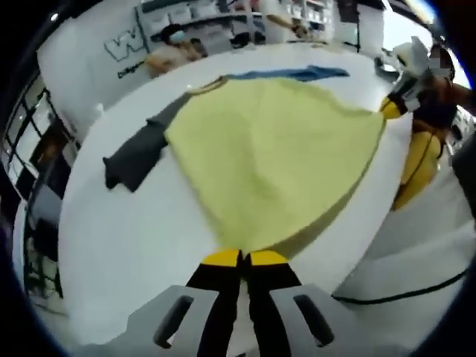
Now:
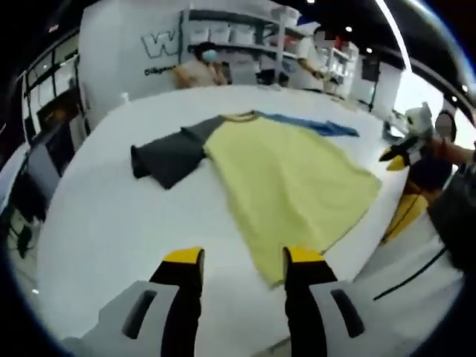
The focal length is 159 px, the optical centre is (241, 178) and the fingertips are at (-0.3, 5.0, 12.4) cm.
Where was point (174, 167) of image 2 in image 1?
[135, 167]
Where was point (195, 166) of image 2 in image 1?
[157, 157]
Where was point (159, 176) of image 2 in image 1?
[126, 180]
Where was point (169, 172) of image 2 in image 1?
[130, 174]
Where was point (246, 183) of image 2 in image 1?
[208, 162]
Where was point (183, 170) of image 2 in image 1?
[146, 166]
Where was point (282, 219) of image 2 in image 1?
[253, 198]
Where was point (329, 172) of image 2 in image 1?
[314, 122]
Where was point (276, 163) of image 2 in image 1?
[245, 129]
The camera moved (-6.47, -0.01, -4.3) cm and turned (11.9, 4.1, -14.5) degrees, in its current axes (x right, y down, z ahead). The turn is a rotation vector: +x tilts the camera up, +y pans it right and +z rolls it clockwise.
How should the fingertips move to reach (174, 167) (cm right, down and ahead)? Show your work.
In image 1: (135, 167)
Lens distortion: too large to triangulate
Depth by eye ~ 26.2 cm
Right of the camera ~ -11.7 cm
Down from the camera ~ -2.0 cm
From the fingertips = (right, down, depth) - fingertips = (-11.7, -2.0, 26.2) - (-0.3, 5.0, 12.4) = (-11.4, -7.0, 13.8) cm
Between the fingers? no
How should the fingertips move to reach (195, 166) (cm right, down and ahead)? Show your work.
In image 1: (157, 157)
Lens distortion: too large to triangulate
Depth by eye ~ 27.6 cm
Right of the camera ~ -8.1 cm
Down from the camera ~ -2.3 cm
From the fingertips = (right, down, depth) - fingertips = (-8.1, -2.3, 27.6) - (-0.3, 5.0, 12.4) = (-7.8, -7.3, 15.2) cm
Between the fingers? no
